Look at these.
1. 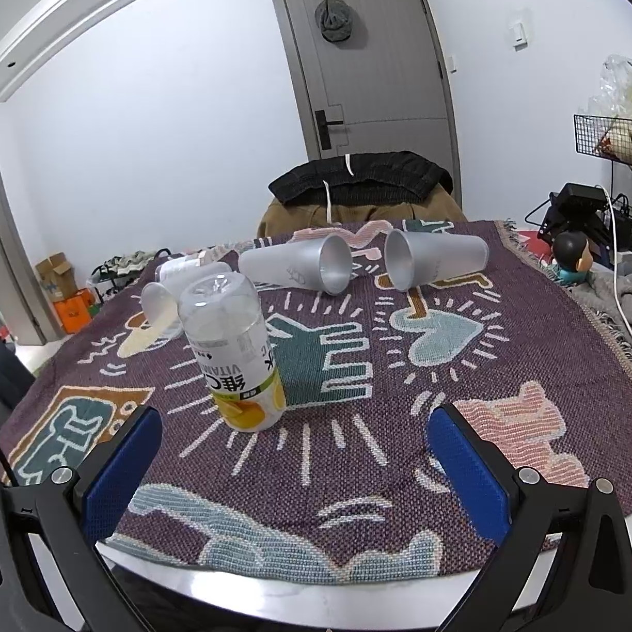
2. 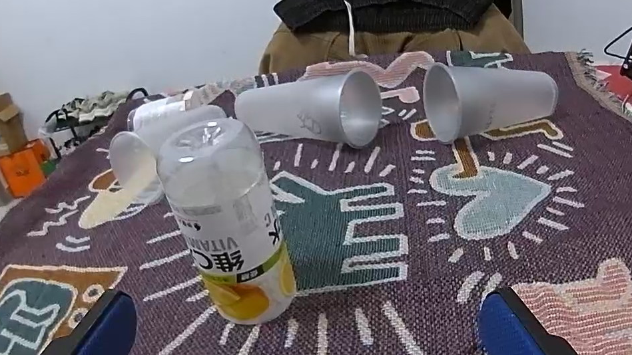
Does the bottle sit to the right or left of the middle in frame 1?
left
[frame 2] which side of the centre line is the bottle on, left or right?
left
